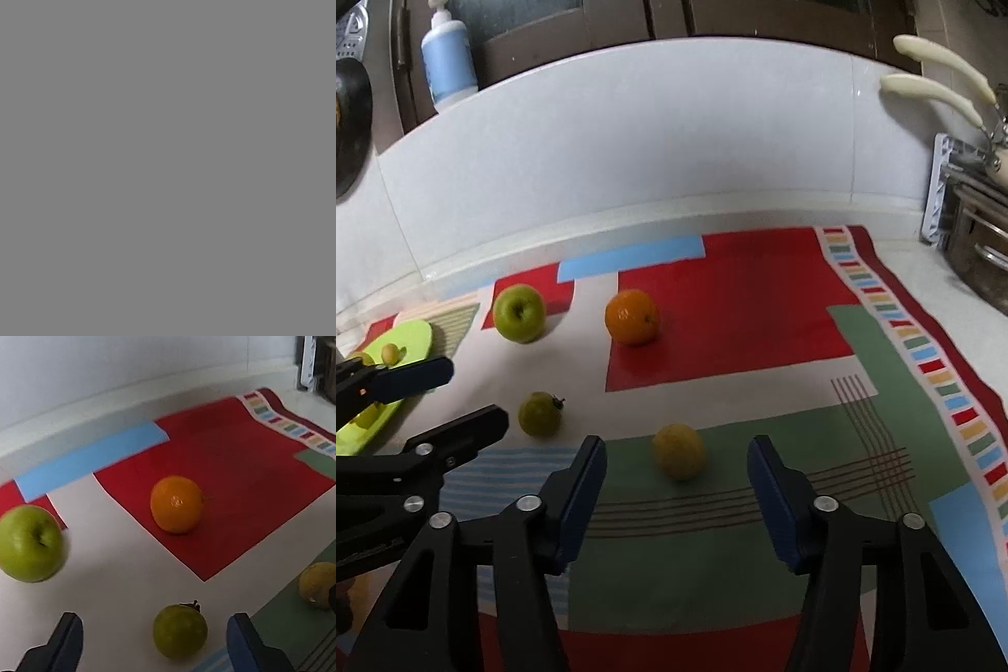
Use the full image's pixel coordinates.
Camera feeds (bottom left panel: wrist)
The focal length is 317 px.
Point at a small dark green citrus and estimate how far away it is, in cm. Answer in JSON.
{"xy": [180, 631], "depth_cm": 14.9}
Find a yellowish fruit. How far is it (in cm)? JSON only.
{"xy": [316, 584], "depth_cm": 16.4}
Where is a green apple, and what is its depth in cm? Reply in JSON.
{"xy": [28, 542], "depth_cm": 18.2}
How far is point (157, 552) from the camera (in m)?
0.22
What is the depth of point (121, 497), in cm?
26.4
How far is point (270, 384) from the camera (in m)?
0.43
